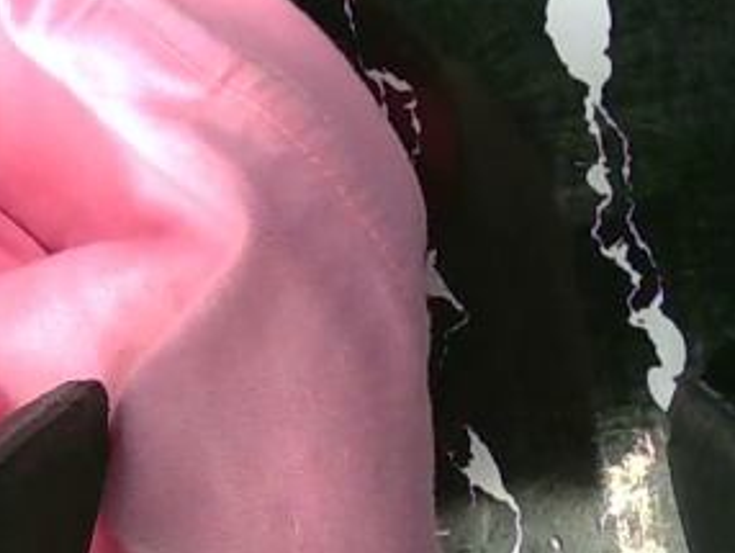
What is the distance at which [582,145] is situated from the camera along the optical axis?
15.6 cm

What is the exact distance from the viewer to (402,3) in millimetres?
171

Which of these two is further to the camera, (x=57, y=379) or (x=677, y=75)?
(x=57, y=379)

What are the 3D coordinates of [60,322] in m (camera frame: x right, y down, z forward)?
(-0.052, 0.008, 0.172)

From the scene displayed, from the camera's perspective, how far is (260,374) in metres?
0.154

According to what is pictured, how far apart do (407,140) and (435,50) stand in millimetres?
16

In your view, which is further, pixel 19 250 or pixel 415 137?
pixel 19 250

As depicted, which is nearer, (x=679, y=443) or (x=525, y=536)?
(x=679, y=443)

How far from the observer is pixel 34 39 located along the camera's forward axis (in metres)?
0.185

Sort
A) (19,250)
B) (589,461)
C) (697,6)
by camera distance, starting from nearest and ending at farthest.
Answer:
(697,6), (589,461), (19,250)

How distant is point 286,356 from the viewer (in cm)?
15.4

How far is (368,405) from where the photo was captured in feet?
0.505

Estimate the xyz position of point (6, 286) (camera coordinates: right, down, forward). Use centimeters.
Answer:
(-6.3, 0.2, 17.8)

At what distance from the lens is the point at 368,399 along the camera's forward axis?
15.4cm

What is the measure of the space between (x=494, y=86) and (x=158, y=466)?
80 mm

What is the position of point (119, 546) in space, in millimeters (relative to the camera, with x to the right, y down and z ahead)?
(-39, 42, 158)

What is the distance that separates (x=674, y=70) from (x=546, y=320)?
0.145 ft

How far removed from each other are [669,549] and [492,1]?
0.301ft

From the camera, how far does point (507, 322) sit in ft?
0.552

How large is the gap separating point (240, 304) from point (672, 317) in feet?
0.216

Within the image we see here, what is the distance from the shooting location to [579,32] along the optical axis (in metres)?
0.154

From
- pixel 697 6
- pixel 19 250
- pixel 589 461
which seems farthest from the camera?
pixel 19 250

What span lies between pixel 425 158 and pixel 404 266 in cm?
2.5
